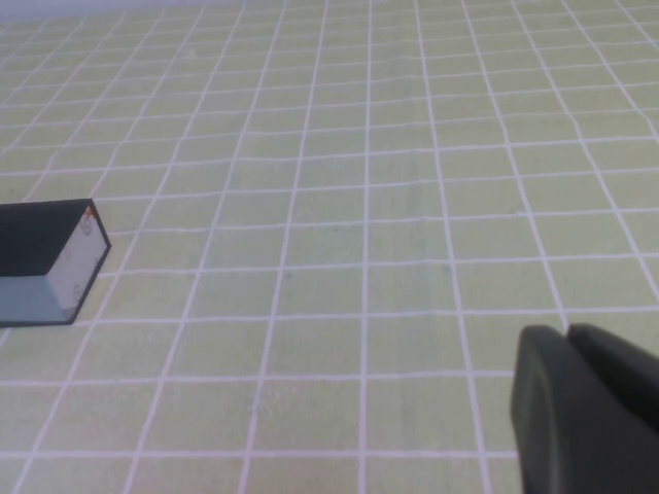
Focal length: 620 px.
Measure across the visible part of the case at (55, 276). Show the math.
Actual size ≈ 7.6 cm
Edges: (55, 201), (55, 324)
Apparent size = 324 − 201 = 123 px
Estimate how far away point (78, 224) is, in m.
0.375
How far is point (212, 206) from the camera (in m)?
0.443
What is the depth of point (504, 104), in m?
0.516
